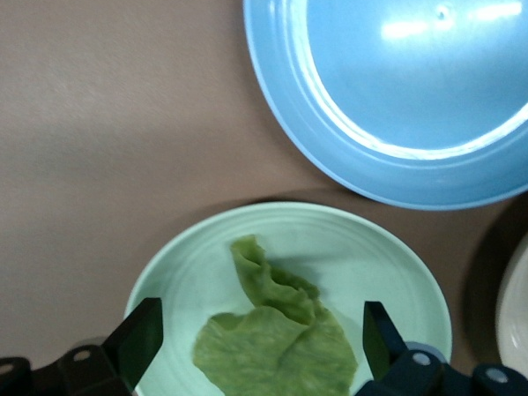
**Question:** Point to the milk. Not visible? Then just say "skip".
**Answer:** skip

**Question:** Looking at the image, how far left or right of the fingertips is the crinkled green lettuce leaf at pixel (278, 334)? Not visible? Then just say "skip".
**Answer:** Right 0.6 cm.

**Question:** Locate a mint plate with one point. Not visible? Then just say "skip".
**Answer:** (370, 255)

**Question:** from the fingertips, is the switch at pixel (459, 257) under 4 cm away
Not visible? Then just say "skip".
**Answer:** skip

